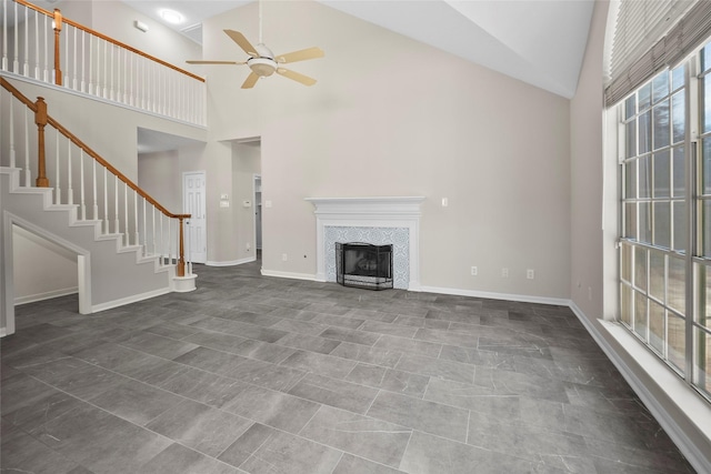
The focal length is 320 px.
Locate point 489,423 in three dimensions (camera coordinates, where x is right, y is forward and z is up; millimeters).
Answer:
(747, 1766, -1042)

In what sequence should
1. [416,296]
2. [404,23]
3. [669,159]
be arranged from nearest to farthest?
1. [669,159]
2. [404,23]
3. [416,296]

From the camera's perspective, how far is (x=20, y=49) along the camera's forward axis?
22.7 feet

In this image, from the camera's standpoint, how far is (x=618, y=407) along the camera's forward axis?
188 cm

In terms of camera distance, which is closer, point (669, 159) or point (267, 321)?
point (669, 159)

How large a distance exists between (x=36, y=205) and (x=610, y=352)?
18.7 feet

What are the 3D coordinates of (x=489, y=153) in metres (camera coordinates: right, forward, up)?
(1.81, 4.27, 1.13)

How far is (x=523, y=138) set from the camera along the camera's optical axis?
13.4 feet

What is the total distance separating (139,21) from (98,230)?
547cm

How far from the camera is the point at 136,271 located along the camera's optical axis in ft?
14.2

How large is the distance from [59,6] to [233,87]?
379 centimetres

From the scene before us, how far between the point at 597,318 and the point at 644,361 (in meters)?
0.89

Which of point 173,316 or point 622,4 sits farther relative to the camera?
point 173,316

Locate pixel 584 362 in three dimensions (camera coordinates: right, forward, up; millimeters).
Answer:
(1797, 2477, -983)

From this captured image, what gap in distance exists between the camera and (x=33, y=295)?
173 inches

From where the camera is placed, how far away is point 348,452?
61.2 inches

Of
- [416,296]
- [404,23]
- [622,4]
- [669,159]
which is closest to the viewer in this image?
[669,159]

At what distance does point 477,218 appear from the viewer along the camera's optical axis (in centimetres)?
438

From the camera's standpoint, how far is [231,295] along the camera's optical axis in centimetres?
455

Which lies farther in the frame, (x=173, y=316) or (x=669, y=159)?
(x=173, y=316)

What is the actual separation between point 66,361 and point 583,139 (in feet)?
16.9

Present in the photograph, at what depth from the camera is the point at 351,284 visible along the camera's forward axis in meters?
5.12

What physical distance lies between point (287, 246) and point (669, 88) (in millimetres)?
5150
